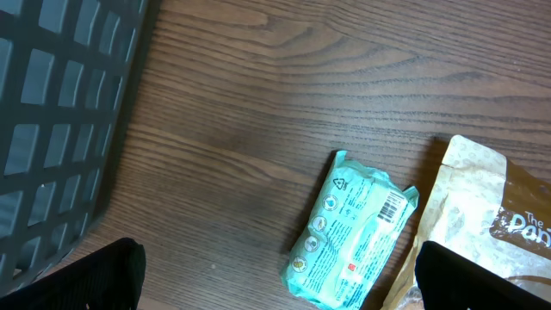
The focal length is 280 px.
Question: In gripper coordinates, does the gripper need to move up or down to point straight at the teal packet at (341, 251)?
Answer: Down.

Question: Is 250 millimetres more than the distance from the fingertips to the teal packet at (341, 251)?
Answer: Yes.

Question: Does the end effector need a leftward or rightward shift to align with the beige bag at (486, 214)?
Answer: Right.

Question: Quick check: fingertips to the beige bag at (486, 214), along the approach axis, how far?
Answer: 8.8 centimetres.

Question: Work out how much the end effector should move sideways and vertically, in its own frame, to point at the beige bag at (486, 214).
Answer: 15.1 centimetres to the right, 5.2 centimetres down.

